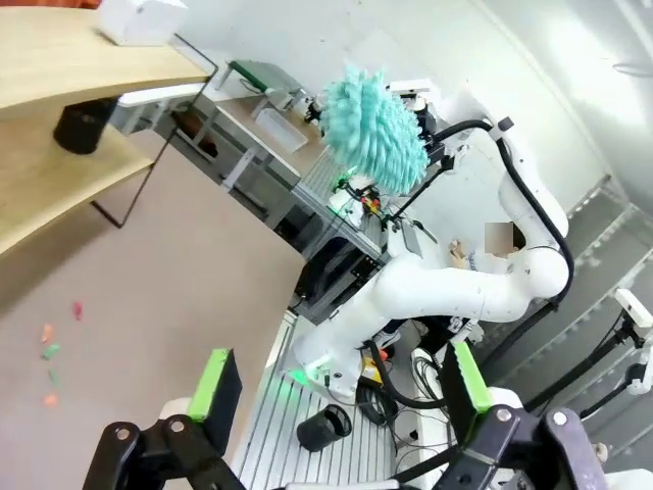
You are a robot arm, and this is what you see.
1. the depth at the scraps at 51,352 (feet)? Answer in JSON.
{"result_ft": 1.3}
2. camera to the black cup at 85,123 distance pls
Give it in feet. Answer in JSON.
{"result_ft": 1.5}
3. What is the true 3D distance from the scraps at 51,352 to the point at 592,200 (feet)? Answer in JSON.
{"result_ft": 12.0}
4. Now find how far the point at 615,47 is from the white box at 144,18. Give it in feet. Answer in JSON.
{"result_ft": 8.1}
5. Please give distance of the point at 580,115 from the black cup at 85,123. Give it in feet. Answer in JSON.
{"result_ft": 11.0}
